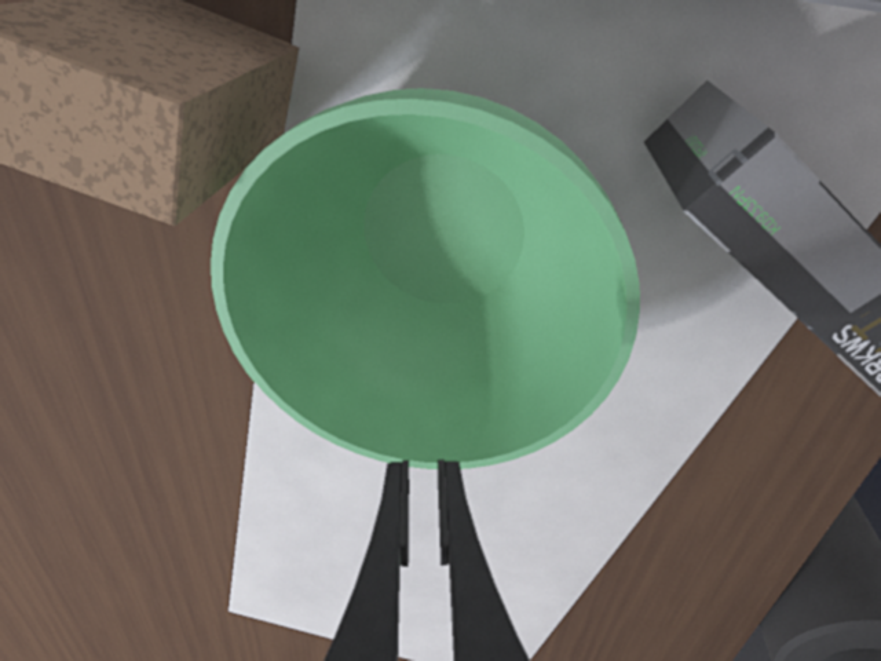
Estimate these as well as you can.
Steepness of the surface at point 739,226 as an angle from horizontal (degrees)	0
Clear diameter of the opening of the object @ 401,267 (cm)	12.7
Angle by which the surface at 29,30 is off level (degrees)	90
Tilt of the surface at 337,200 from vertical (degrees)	42
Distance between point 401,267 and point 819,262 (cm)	15.1
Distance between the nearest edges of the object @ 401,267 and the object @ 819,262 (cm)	1.6
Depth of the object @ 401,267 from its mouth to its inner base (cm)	6.6
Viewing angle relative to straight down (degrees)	35
